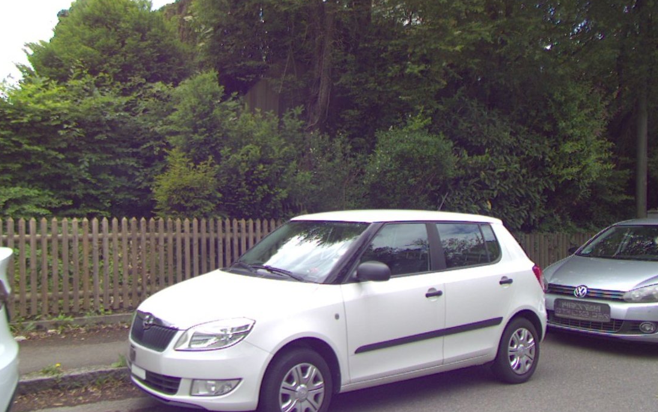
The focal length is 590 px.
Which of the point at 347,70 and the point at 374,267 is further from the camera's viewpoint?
the point at 347,70

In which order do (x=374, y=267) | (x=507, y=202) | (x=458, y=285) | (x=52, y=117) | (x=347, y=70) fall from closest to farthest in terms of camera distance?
(x=374, y=267) < (x=458, y=285) < (x=52, y=117) < (x=347, y=70) < (x=507, y=202)

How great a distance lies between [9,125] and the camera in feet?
23.8

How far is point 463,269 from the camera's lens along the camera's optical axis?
5190mm

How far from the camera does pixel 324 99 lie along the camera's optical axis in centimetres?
1033

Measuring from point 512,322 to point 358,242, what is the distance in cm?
189

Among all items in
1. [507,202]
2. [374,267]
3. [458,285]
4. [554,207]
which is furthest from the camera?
[554,207]

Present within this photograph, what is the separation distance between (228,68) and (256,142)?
9.79 ft

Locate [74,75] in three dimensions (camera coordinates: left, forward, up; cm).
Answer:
(393, 870, 195)

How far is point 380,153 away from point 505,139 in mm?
2509

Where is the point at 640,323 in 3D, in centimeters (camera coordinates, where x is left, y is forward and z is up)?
(-322, 680, -118)

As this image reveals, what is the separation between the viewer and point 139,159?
8.36m

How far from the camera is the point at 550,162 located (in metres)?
11.3

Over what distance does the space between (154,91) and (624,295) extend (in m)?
6.97

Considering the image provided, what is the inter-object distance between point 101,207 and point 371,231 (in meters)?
4.78

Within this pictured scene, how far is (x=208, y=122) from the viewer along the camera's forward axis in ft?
25.2

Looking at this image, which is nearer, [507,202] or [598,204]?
[507,202]

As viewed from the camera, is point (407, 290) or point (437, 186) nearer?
point (407, 290)

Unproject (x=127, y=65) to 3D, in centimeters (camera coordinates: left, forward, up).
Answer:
(320, 904, 214)

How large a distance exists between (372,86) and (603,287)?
20.3 ft

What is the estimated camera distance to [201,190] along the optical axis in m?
7.22

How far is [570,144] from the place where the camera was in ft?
36.5

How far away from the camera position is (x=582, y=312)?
23.3ft
